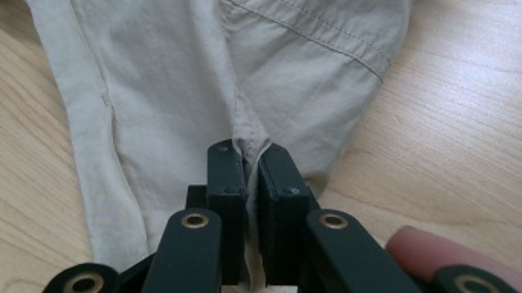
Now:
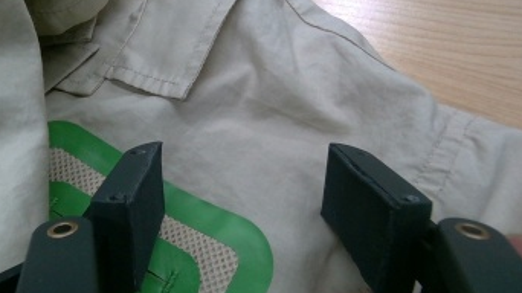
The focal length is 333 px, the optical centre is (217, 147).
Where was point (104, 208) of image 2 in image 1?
on the gripper
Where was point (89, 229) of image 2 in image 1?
on the gripper
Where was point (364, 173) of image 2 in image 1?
on the gripper
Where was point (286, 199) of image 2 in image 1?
hidden
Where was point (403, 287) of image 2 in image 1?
on the gripper
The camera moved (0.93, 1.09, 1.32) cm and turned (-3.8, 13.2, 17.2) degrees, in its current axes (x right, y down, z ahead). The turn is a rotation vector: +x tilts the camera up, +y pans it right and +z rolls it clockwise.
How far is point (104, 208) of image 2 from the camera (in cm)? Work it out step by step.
In image 1: it moves with the camera, so can't triangulate
Depth ≈ 7.0 cm
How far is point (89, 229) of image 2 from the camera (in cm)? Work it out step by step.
In image 1: it moves with the camera, so can't triangulate
Depth ≈ 6.7 cm
